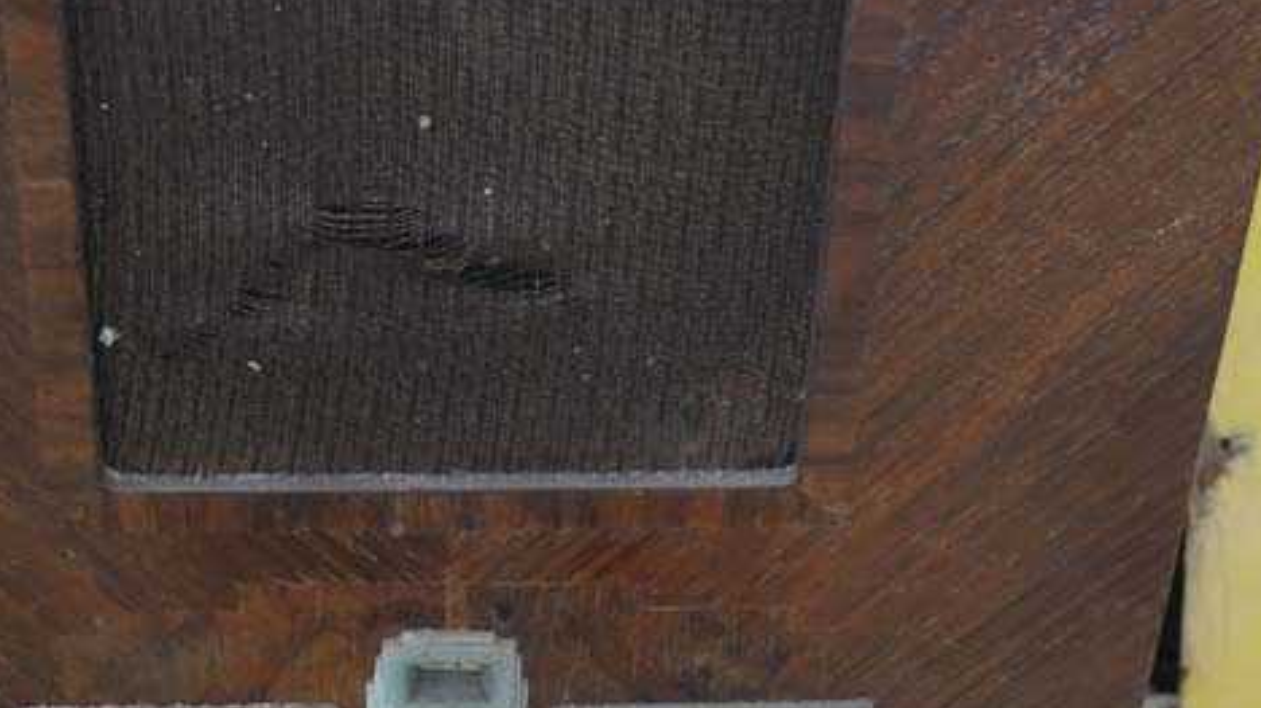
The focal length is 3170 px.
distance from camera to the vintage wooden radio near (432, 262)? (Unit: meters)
0.804 meters
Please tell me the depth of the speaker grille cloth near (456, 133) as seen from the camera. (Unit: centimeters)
78.6 centimeters
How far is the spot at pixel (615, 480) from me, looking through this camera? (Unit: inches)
32.9 inches
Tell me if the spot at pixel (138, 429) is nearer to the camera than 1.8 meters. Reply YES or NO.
YES
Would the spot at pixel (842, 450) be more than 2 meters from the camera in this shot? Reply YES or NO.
NO
